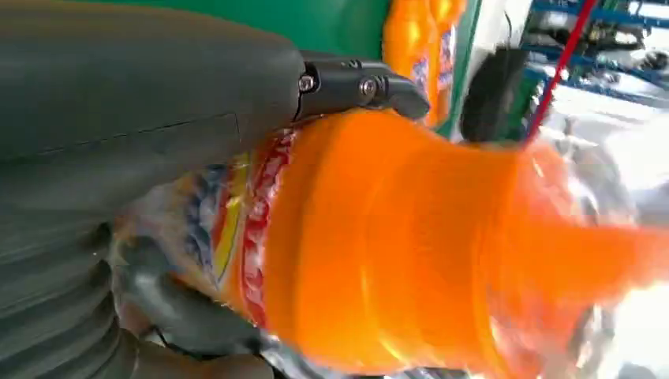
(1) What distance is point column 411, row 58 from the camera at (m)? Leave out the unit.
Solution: 0.486
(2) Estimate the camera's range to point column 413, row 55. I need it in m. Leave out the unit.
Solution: 0.487
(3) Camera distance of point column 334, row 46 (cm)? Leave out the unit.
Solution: 42.0
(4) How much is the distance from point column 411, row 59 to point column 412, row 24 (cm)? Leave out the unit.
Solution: 4.6
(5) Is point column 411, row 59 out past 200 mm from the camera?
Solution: Yes
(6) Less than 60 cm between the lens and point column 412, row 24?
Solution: Yes
